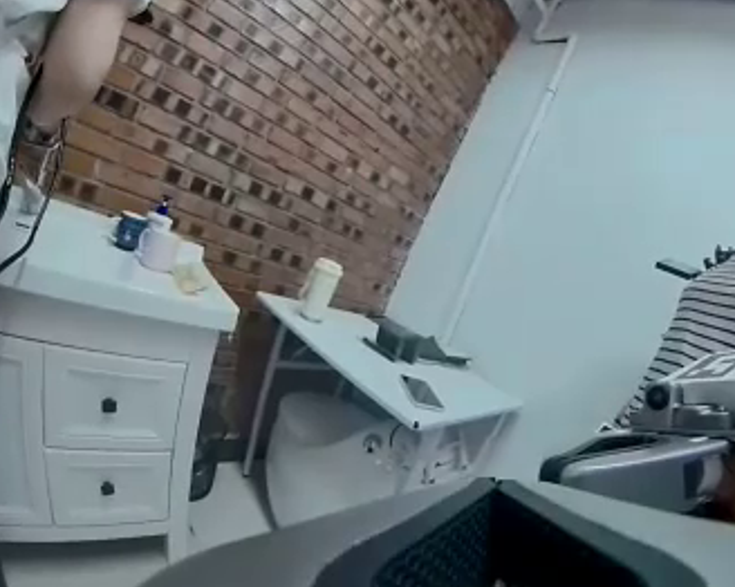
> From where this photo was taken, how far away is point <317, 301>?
Roughly 121.2 centimetres from the viewpoint.
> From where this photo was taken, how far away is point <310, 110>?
Roughly 141.6 centimetres from the viewpoint.
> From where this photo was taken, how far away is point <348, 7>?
Roughly 133.2 centimetres from the viewpoint.
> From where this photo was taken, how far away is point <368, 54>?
Roughly 145.9 centimetres from the viewpoint.
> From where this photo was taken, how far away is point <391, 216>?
Roughly 180.3 centimetres from the viewpoint.
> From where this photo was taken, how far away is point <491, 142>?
Roughly 171.6 centimetres from the viewpoint.
